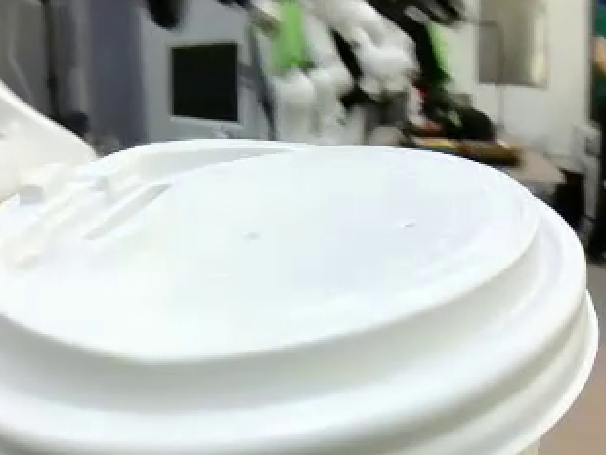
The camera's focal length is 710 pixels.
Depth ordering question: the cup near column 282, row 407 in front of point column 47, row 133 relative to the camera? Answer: yes
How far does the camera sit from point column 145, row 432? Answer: 6.1 centimetres
